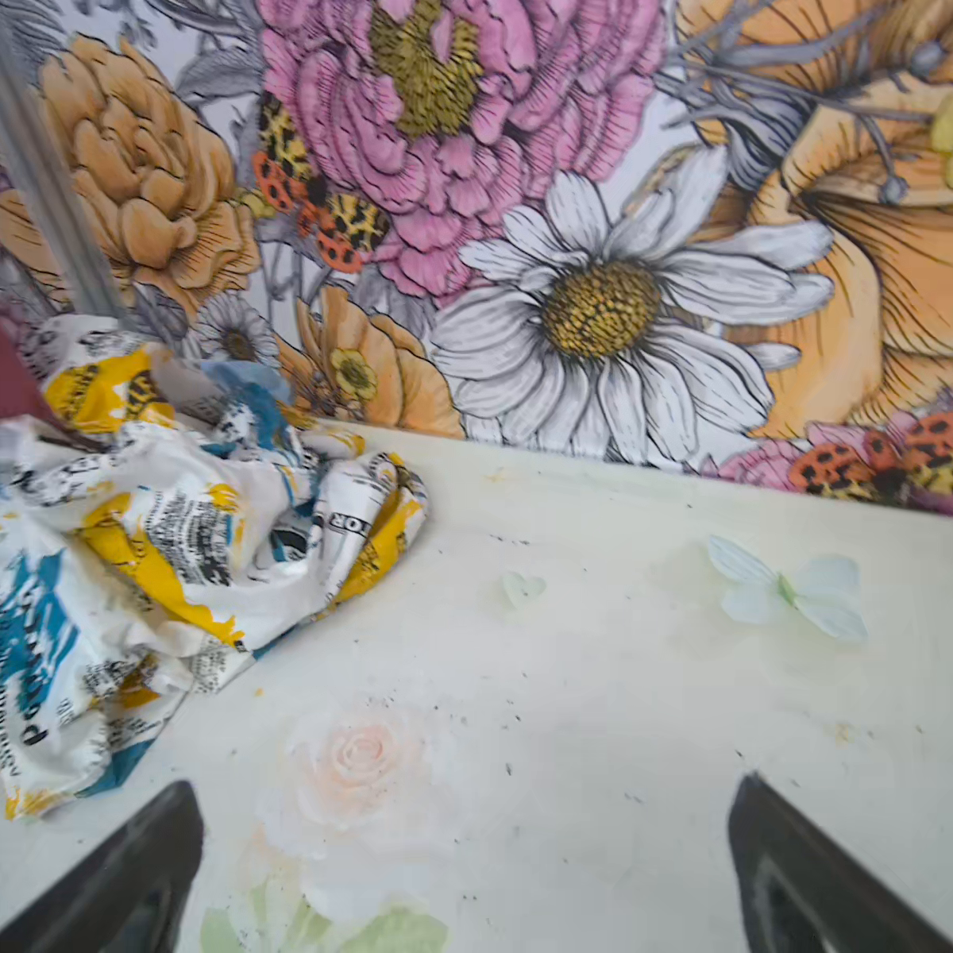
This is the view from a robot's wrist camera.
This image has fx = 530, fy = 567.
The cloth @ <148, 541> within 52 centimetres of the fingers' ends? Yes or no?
Yes

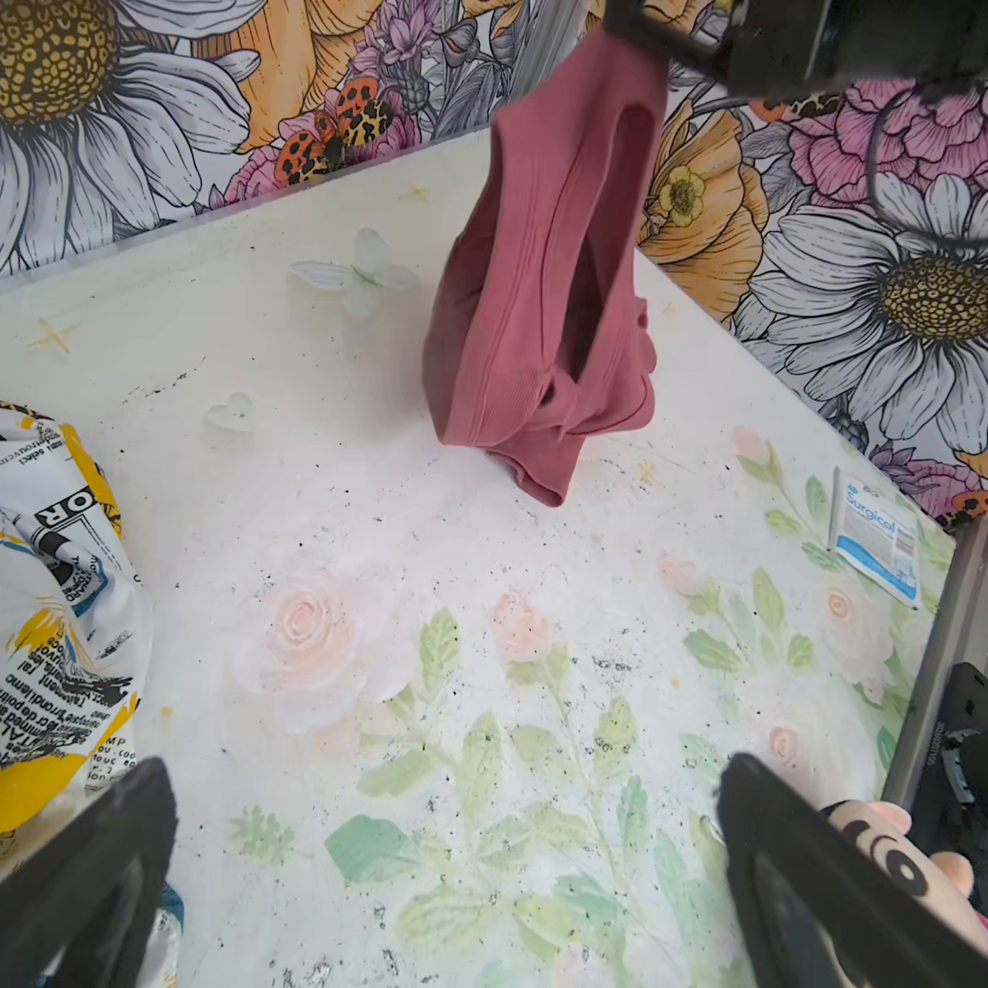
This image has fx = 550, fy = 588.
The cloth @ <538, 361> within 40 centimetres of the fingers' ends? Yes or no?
Yes

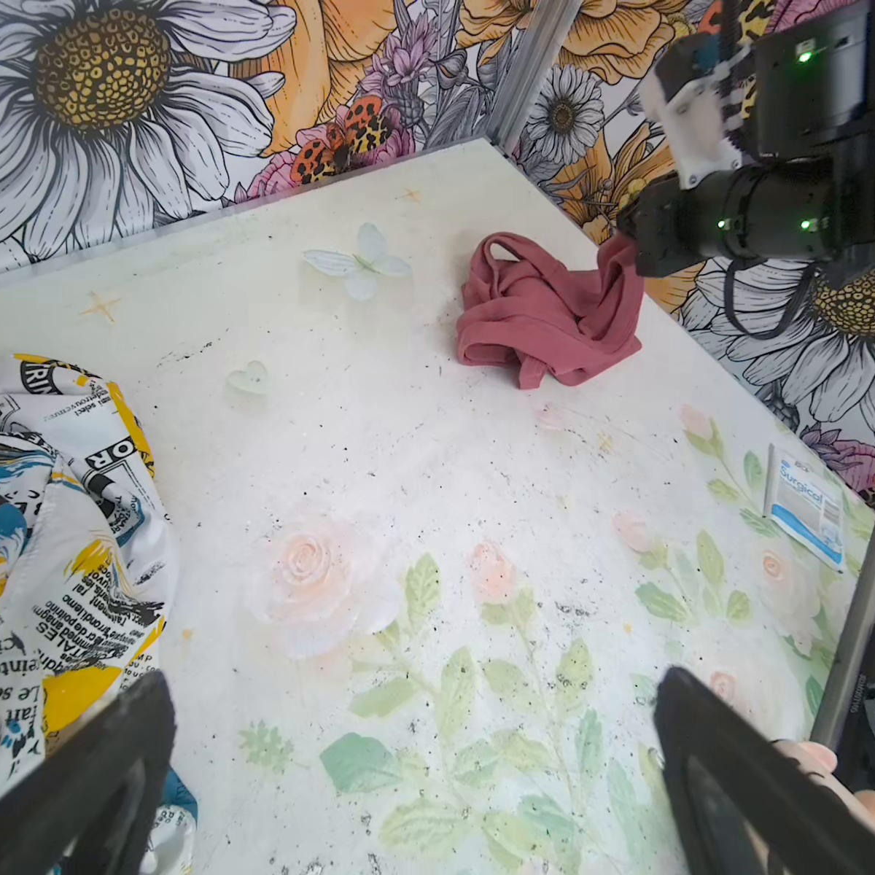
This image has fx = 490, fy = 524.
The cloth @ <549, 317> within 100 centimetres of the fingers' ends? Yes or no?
Yes

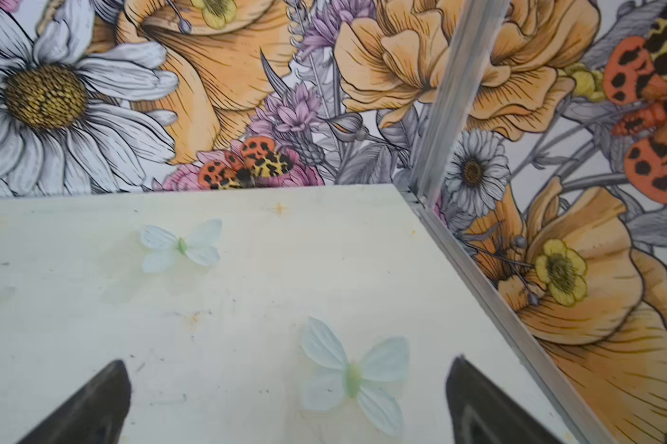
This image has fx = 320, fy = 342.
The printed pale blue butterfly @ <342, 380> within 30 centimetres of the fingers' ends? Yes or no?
Yes

